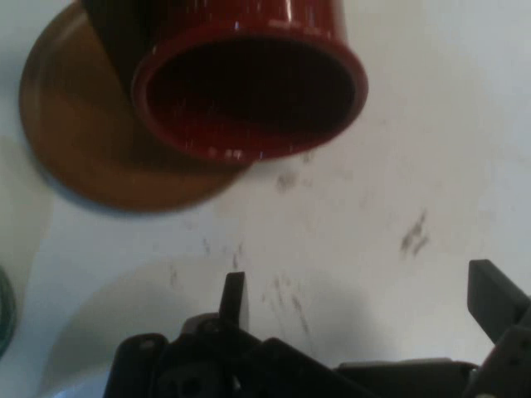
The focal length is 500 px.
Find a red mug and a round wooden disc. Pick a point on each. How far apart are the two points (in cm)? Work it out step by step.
Red mug: pixel (238, 80), depth ≈ 27.3 cm
Round wooden disc: pixel (85, 133), depth ≈ 28.9 cm
Offset across the image ≈ 9.2 cm
Depth offset = 28.9 - 27.3 = 1.6 cm
Straight-line distance = √(offset across the image² + depth offset²) = √(9.2² + 1.6²) = 9.3 cm
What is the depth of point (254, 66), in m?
0.275
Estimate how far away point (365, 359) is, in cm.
26.9
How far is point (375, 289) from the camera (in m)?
0.280
